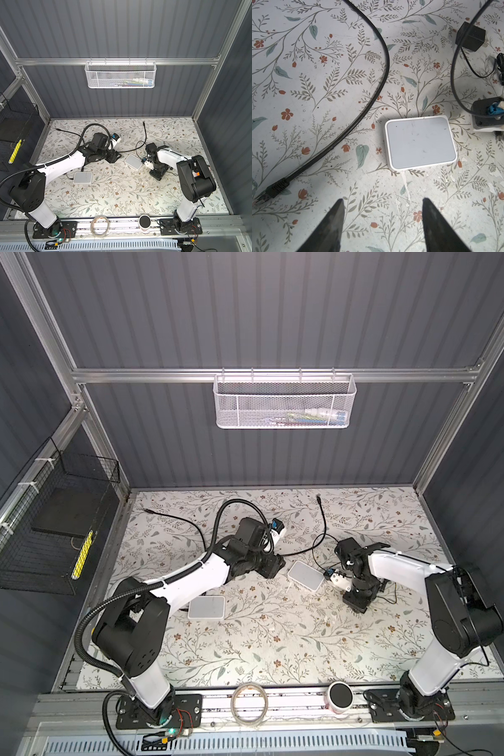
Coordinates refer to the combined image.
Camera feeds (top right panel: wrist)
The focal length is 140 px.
Along the tool axis, the network plug at (277, 188) sits beyond the tool tip by 6.5 centimetres.
The side of the gripper that the network plug at (277, 188) is on is the left.
